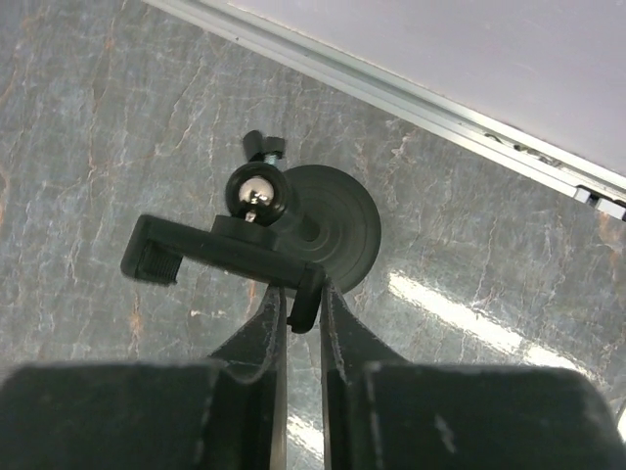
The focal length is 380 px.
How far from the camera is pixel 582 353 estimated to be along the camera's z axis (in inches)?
11.25

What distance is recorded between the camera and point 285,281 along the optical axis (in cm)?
13.4

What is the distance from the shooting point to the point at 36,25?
0.387m

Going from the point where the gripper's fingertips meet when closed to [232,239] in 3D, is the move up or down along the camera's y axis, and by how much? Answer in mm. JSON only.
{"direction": "up", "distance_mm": 19}

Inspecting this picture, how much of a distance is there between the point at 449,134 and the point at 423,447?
322mm

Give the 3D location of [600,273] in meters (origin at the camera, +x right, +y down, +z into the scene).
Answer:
(0.221, 0.029, 0.289)

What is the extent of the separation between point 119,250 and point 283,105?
19.9cm

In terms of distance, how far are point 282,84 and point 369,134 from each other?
0.091m

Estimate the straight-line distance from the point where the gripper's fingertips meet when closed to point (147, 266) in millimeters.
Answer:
60

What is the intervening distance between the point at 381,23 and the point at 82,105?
0.291m

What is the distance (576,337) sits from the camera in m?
0.287

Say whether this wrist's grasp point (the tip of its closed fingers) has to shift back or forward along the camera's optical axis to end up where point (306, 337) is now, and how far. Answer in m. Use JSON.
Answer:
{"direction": "forward", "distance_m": 0.168}

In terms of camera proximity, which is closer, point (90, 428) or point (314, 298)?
point (90, 428)

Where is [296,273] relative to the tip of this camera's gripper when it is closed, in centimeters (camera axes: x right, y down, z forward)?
(-0.3, -0.7, -1.5)

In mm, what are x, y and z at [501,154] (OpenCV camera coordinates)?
(155, -67, 311)

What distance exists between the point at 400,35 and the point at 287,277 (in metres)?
0.240

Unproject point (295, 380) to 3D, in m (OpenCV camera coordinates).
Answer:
(-0.013, 0.119, 0.315)

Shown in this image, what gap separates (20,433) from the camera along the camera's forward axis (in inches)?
1.22

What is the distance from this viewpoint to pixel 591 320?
0.942 feet

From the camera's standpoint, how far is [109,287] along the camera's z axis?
1.140 feet

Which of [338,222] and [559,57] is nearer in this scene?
[559,57]

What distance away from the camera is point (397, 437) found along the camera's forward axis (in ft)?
0.101

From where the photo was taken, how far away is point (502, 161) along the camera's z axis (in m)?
0.310

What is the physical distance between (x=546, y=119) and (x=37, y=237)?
18.09 inches

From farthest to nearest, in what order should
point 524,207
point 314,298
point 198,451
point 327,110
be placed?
point 327,110 > point 524,207 > point 314,298 > point 198,451

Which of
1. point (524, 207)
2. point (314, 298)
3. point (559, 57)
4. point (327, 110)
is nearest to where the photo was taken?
point (314, 298)

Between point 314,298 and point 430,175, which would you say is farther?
point 430,175
